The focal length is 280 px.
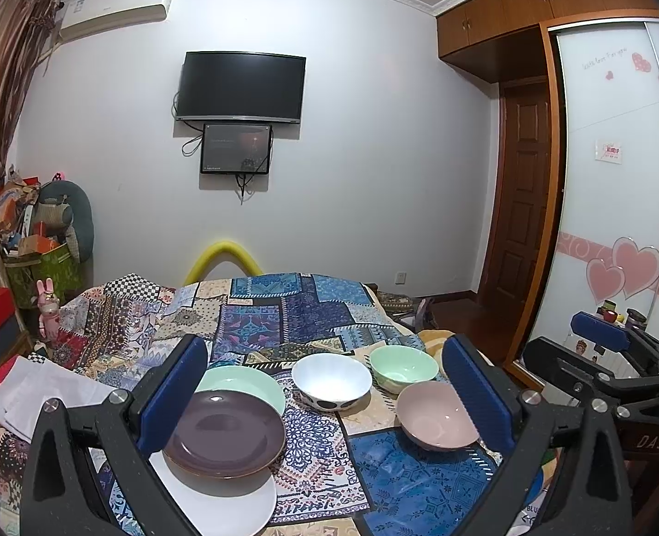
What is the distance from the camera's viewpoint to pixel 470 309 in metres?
2.194

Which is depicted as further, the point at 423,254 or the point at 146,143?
the point at 423,254

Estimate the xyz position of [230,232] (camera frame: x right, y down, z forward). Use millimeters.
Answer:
(-575, -201, 1574)

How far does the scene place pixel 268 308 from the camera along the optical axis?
0.893m

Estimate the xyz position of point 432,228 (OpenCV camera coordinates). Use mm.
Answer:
(780, -294, 2026)

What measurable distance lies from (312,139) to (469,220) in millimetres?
1443

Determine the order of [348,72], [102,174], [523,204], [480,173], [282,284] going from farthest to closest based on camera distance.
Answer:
[480,173] → [523,204] → [348,72] → [102,174] → [282,284]

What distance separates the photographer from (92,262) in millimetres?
1307

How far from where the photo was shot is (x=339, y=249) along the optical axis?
1.829 meters

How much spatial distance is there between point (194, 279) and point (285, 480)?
1478 millimetres

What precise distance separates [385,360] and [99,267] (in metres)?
1.738

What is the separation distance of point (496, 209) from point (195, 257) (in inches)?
90.14

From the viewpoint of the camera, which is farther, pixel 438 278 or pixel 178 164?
pixel 438 278

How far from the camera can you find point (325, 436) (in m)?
0.373

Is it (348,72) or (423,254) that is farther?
(423,254)

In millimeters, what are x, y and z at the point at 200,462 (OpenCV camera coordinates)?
(-173, 268, 288)

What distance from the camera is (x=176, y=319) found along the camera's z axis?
30.11 inches

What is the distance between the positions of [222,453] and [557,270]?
148.1 cm

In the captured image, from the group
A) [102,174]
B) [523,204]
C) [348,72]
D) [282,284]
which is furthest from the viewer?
[523,204]

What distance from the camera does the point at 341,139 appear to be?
1.606 meters

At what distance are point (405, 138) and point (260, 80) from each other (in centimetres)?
101.9

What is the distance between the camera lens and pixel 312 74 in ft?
4.637

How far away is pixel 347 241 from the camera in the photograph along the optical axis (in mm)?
1832
